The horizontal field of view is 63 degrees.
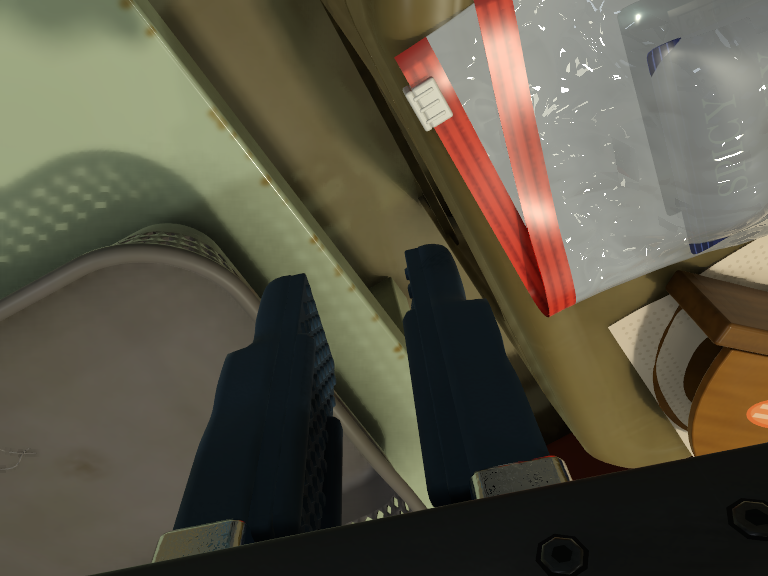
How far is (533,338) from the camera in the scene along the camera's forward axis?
31.9cm

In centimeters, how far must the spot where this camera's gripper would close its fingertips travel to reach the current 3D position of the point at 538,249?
13.3

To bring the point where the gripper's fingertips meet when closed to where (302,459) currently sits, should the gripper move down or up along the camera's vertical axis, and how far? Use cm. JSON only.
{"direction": "down", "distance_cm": 2.1}

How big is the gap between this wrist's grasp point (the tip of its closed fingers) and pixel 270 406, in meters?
0.053

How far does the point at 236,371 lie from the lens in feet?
0.376

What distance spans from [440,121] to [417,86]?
16 mm

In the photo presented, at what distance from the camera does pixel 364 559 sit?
0.203ft

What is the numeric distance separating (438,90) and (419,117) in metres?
0.012

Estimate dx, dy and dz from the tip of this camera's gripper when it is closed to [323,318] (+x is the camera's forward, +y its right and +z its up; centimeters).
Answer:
(23.1, -3.3, -1.4)

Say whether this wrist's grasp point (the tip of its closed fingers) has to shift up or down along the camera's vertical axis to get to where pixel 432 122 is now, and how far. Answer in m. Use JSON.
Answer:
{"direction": "up", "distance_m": 0.067}

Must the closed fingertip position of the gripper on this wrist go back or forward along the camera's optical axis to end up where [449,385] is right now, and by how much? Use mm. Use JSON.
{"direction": "back", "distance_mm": 55}

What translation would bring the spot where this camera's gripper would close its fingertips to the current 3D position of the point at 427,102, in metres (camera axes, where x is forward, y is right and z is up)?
(0.072, 0.020, 0.073)

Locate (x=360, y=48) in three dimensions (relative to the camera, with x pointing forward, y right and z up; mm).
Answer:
(316, -12, 122)

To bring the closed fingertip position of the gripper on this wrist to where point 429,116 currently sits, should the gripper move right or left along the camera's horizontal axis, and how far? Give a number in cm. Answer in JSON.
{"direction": "right", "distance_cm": 2.1}

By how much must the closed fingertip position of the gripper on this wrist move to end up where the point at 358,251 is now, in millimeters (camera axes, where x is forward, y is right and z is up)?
(629, -28, 51)

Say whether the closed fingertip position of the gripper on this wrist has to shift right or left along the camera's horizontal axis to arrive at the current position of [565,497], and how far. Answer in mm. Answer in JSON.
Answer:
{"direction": "right", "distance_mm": 22}

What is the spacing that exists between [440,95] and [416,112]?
1.0 cm

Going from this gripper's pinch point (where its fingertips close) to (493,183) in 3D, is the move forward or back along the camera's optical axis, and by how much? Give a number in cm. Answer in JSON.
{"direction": "forward", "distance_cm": 10.3}

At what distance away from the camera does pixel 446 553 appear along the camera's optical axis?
0.199ft

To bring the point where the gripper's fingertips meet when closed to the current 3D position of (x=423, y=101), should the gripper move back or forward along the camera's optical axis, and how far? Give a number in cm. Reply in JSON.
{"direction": "forward", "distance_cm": 7.2}
